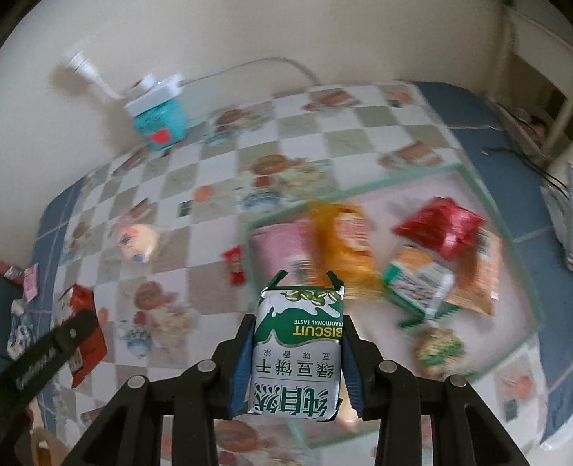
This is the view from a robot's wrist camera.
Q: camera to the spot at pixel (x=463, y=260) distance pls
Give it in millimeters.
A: 194
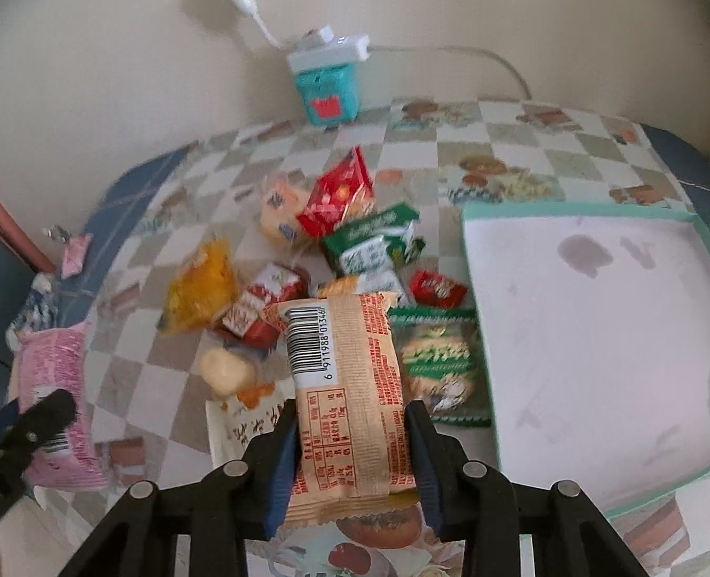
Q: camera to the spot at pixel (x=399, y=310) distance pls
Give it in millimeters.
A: 199
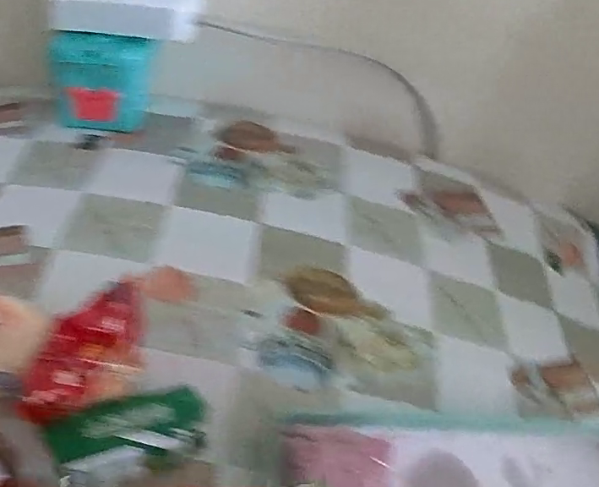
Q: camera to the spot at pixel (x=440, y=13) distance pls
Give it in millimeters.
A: 419
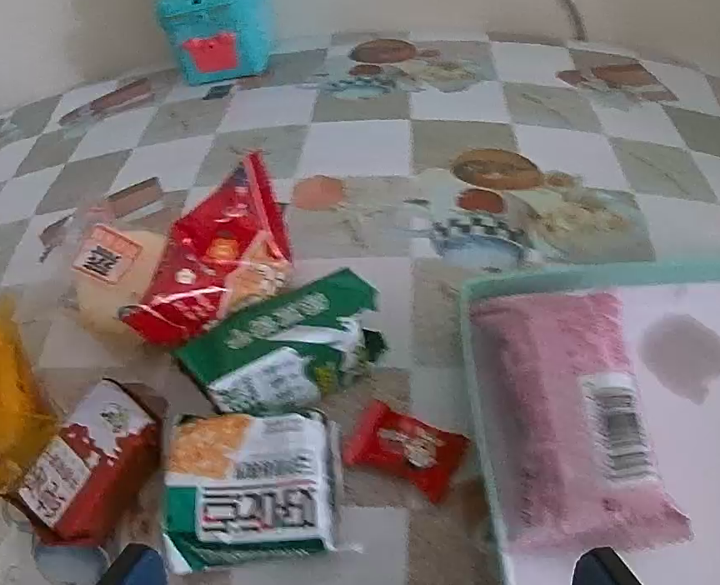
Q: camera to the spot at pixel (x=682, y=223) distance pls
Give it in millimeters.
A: 261
